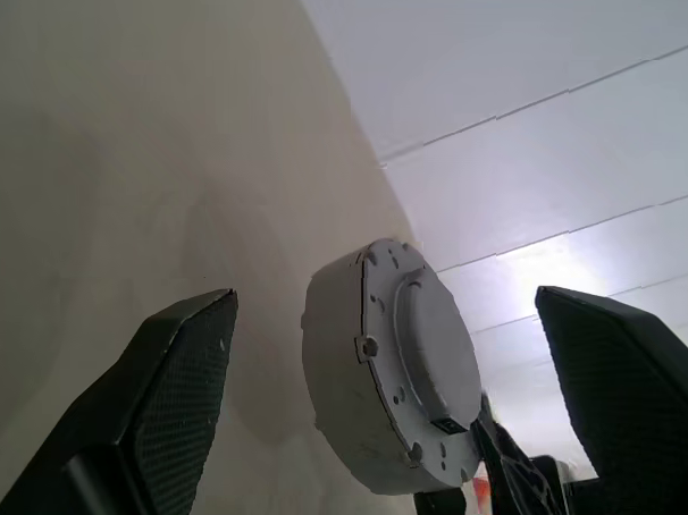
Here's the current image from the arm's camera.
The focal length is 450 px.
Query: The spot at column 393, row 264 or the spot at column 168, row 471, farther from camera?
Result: spot at column 393, row 264
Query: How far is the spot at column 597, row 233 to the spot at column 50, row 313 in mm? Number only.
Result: 878
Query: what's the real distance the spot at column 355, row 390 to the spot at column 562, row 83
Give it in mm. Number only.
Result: 695
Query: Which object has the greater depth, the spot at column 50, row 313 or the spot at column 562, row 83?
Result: spot at column 562, row 83
